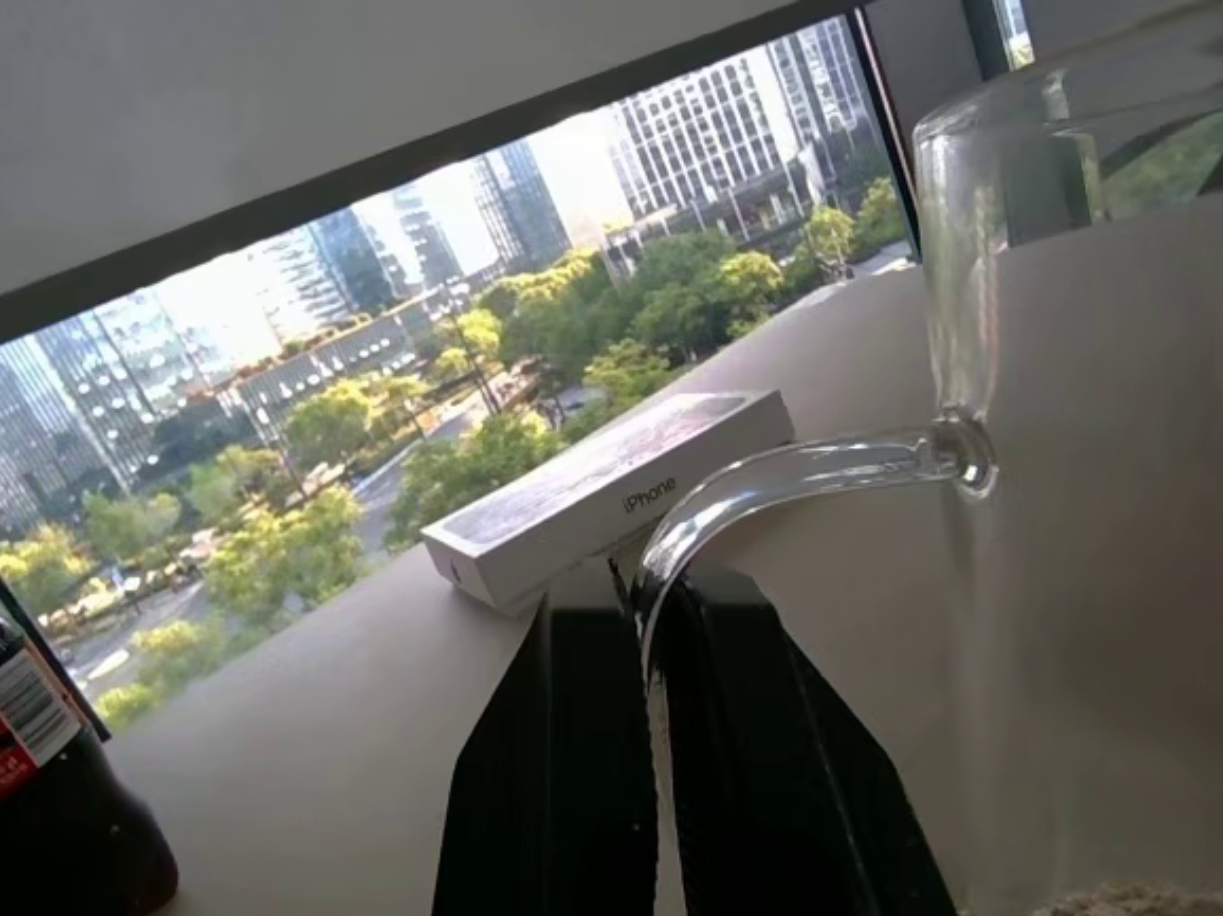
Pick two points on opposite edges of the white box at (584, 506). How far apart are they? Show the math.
True size: about 18.9 cm
Edge pixels: (453, 581), (779, 397)
Size in pixels = sqrt((779 - 453)^2 + (581 - 397)^2) = 374 px
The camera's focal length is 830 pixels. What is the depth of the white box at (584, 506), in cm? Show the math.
Distance from the camera = focal length * true size / size in pixels = 830 * 18.9 / 374 = 41.9 cm
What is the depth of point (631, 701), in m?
0.068
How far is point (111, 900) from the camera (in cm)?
24.2
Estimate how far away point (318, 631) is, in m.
0.456
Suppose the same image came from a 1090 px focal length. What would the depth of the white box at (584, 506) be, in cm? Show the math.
Distance from the camera = focal length * true size / size in pixels = 1090 * 18.9 / 374 = 55.1 cm
